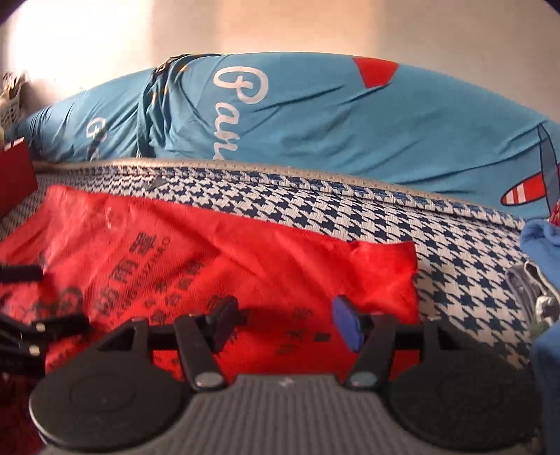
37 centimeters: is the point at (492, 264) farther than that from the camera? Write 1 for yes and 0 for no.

0

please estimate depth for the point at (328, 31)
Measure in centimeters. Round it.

About 30 centimeters.

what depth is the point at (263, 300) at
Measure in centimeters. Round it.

17 centimeters.

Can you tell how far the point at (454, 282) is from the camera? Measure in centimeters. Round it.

Close to 18 centimeters.

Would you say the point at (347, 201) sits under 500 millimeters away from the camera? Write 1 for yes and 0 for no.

1

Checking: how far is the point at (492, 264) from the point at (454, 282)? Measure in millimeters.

Just about 66 millimeters.

